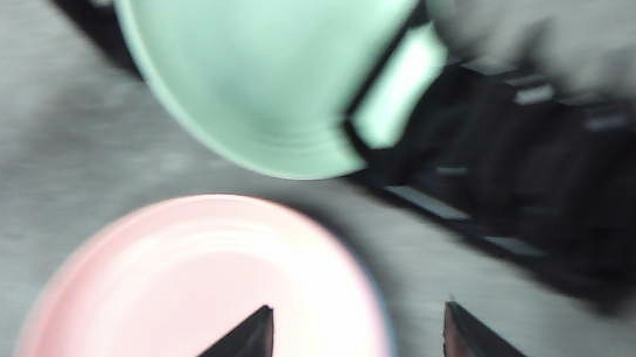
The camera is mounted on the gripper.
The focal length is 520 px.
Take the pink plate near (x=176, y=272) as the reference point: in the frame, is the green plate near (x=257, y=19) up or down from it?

up

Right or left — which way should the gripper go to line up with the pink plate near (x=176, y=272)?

left

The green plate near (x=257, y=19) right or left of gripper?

left

